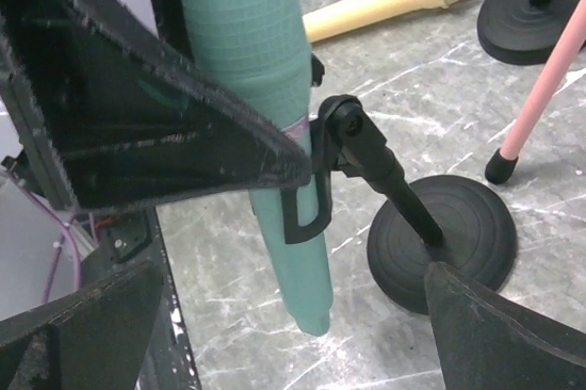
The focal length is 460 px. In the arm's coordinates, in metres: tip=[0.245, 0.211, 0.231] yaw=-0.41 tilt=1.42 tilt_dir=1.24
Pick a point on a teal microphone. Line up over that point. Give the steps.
Teal microphone: at (241, 1)
Going straight down, the gripper lands at: (454, 387)
Offset right in the picture ≈ 0.007 m (measured parallel to the ground, though from here the point appears left of the landing spot)
Offset up in the picture ≈ 0.074 m
Picture right, in the arm's axes = (cos(yaw), sin(yaw)) = (cos(-0.41), sin(-0.41)) = (0.917, -0.399)
Picture up, in the arm's axes = (-sin(yaw), cos(yaw)) = (0.399, 0.917)
Move = offset right × picture right + offset up × picture up = 0.007 × (0.917, -0.399) + 0.074 × (0.399, 0.917) = (0.036, 0.065) m
Goal = tip + move = (0.245, 0.211) + (0.036, 0.065) = (0.281, 0.276) m
Distance to move = √(0.036² + 0.065²) = 0.074 m
Lined up before the move (within 0.02 m)? 0.074 ≥ 0.02, so no
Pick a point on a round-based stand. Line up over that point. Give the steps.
Round-based stand: at (467, 207)
Going straight down, the gripper lands at: (454, 387)
Offset right in the picture ≈ 0.034 m
Offset up in the picture ≈ 0.126 m
Picture right, in the arm's axes = (cos(yaw), sin(yaw)) = (cos(-0.41), sin(-0.41)) = (0.917, -0.399)
Picture up, in the arm's axes = (-sin(yaw), cos(yaw)) = (0.399, 0.917)
Move = offset right × picture right + offset up × picture up = 0.034 × (0.917, -0.399) + 0.126 × (0.399, 0.917) = (0.081, 0.102) m
Goal = tip + move = (0.245, 0.211) + (0.081, 0.102) = (0.326, 0.313) m
Distance to move = √(0.081² + 0.102²) = 0.130 m
Lined up before the move (within 0.02 m)? 0.130 ≥ 0.02, so no
